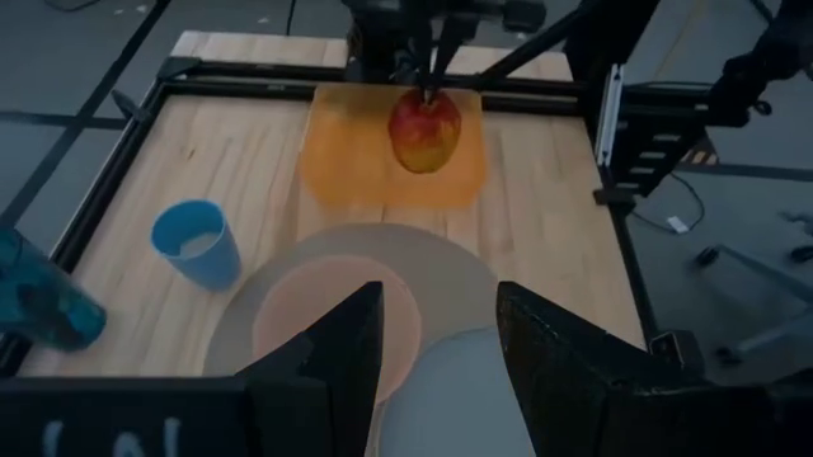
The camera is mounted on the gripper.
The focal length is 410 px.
**Question:** If this shot were displayed unmirrored, unlike a selfie preview, is the apple on the right or left of the light-blue cup? Format: JSON
**Answer:** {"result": "right"}

**Question:** In standard image coordinates, where y grows downward, which of the apple or the light-blue cup has the larger y value? Format: JSON
**Answer:** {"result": "the light-blue cup"}

**Question:** From the camera's view, the light-blue cup is not on which side of the apple: left or right? Format: JSON
**Answer:** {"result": "right"}

